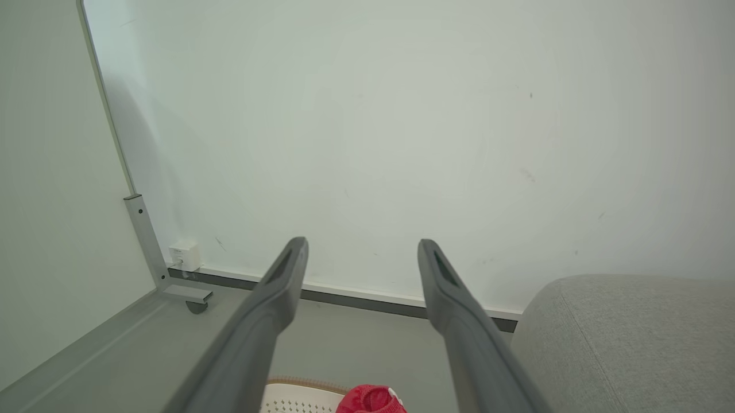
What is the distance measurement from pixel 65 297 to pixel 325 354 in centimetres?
64.3

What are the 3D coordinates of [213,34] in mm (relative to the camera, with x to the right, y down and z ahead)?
(-373, -473, 661)

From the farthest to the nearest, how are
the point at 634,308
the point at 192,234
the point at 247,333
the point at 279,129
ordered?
the point at 192,234
the point at 279,129
the point at 634,308
the point at 247,333

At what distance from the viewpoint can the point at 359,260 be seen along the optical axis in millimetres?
807

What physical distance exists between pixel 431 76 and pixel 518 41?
168 mm

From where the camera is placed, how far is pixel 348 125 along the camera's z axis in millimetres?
662

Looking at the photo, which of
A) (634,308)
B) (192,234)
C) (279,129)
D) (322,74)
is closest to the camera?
(634,308)

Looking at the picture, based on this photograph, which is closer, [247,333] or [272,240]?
[247,333]

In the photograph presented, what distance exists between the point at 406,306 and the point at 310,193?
1.384ft

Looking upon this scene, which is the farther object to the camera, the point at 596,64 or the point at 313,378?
the point at 313,378

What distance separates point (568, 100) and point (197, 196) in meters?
1.005

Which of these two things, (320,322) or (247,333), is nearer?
(247,333)

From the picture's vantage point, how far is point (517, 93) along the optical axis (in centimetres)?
54.4

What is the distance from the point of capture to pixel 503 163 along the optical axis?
0.601m

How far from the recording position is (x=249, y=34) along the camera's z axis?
63.9 cm

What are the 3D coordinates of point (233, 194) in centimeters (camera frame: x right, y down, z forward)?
(-40.3, -10.5, 83.8)

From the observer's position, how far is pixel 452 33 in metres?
0.534

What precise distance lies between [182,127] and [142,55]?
21.2 centimetres

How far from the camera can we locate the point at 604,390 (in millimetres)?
266

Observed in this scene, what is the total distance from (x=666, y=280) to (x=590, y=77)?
37.6 centimetres

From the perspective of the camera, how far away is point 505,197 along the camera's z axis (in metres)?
0.628

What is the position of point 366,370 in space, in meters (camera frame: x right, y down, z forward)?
(-0.002, 0.340, 0.669)

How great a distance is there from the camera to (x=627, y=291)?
360mm
